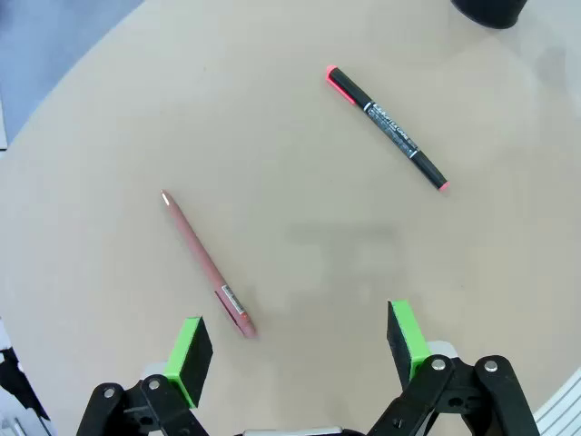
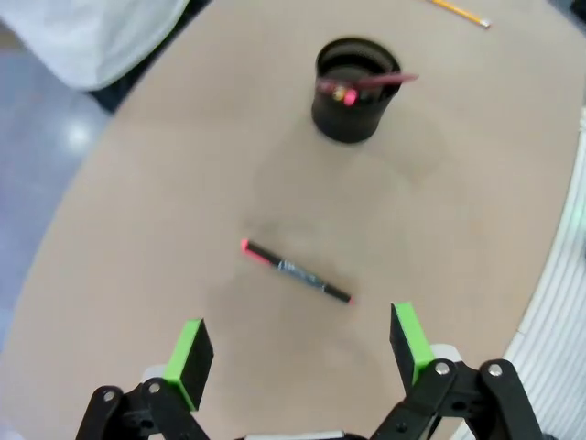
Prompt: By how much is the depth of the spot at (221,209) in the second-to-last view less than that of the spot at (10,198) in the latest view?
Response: 1087 millimetres

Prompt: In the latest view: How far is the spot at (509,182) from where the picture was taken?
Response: 375 millimetres

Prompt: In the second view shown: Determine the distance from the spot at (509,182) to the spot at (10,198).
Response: 2104 millimetres

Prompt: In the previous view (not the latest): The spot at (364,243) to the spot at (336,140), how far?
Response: 85 millimetres

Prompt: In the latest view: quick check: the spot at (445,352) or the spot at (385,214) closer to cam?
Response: the spot at (445,352)

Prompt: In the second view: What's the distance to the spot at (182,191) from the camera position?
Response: 375 millimetres

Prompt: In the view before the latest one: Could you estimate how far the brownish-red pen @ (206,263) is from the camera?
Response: 261 millimetres

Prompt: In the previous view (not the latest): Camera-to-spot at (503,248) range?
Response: 226 millimetres

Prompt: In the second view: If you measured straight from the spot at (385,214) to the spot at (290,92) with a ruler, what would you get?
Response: 189 millimetres

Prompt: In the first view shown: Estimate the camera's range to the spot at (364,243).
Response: 245 millimetres

